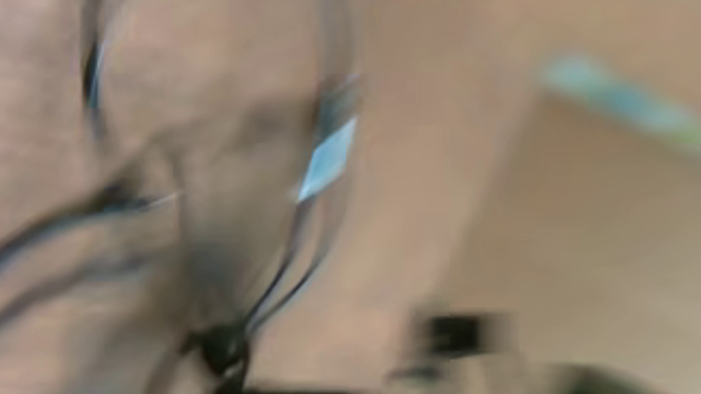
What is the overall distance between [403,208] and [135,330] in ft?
1.091

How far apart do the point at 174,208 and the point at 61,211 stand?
0.068 meters

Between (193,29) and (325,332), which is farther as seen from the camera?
(325,332)

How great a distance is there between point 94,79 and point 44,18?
3.2 centimetres

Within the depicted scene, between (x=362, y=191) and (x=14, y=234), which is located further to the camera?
(x=362, y=191)

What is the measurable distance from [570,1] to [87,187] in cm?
58.7

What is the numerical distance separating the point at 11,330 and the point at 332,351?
1.329 ft

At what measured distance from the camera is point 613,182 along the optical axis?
2.955 feet

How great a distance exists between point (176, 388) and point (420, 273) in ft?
1.435

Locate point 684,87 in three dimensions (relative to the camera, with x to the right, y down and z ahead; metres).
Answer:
(0.381, -0.126, 0.770)

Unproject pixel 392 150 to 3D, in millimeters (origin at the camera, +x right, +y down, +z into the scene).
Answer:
(35, -36, 559)

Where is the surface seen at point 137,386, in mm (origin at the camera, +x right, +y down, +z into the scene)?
(-114, 103, 393)

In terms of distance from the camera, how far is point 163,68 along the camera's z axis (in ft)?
0.976

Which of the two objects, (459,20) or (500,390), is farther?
(500,390)

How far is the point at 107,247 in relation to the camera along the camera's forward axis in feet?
1.047

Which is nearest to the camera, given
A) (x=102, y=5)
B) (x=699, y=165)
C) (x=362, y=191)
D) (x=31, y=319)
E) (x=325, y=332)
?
(x=102, y=5)

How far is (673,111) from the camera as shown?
0.857m

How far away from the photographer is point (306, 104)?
40.8 centimetres

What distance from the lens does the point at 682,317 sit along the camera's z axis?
2.779 ft

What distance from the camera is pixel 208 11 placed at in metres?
0.305

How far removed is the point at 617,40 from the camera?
75.6cm

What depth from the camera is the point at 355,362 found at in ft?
2.496

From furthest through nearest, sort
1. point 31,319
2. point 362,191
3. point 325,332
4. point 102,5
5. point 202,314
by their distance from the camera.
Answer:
point 325,332, point 362,191, point 202,314, point 31,319, point 102,5
